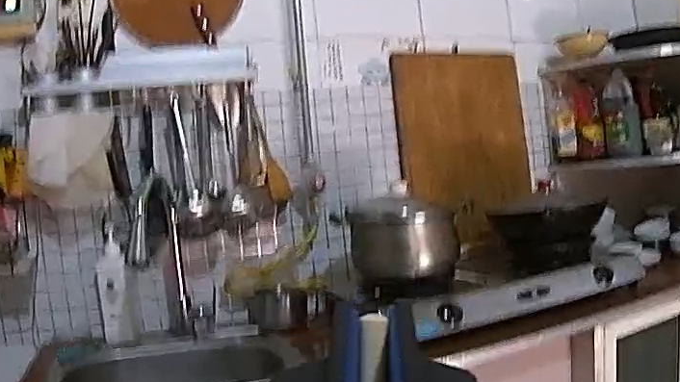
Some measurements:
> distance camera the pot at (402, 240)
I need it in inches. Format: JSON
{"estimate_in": 49.0}
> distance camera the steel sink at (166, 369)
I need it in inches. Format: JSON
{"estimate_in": 43.1}
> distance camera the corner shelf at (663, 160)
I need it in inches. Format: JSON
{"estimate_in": 63.0}
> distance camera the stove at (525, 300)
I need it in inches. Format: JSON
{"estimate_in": 47.7}
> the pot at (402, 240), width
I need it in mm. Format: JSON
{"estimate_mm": 226}
